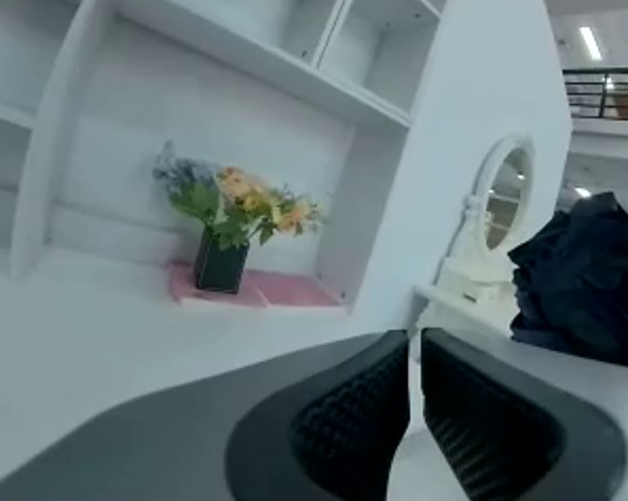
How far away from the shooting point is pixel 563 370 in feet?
0.220

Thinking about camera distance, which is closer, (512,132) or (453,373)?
(453,373)

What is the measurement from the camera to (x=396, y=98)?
76.5 cm

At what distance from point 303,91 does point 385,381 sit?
765 mm

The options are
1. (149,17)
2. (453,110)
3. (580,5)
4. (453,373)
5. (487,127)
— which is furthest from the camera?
(580,5)

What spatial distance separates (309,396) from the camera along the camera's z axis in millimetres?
78

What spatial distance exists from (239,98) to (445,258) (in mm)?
1088

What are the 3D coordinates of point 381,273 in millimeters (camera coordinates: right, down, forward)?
(250, 92, 1198)

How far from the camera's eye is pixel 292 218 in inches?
23.98

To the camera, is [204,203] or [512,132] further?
[512,132]

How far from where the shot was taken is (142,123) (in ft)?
2.204

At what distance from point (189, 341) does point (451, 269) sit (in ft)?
3.697

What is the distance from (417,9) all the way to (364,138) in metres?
0.395

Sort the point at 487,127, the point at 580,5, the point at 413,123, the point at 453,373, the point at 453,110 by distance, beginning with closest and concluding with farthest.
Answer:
the point at 453,373
the point at 413,123
the point at 453,110
the point at 487,127
the point at 580,5

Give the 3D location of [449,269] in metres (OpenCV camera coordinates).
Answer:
(0.590, 0.101, 1.341)

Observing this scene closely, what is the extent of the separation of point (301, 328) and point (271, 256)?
278mm

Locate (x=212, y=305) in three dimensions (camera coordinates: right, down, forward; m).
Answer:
(-0.204, 0.112, 0.671)

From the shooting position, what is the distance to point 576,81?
314.8 centimetres

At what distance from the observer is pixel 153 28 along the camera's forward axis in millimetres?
590

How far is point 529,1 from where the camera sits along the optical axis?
1139mm

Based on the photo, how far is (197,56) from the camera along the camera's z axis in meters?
0.664

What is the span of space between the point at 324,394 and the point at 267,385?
0.050 feet

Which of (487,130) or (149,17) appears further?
(487,130)
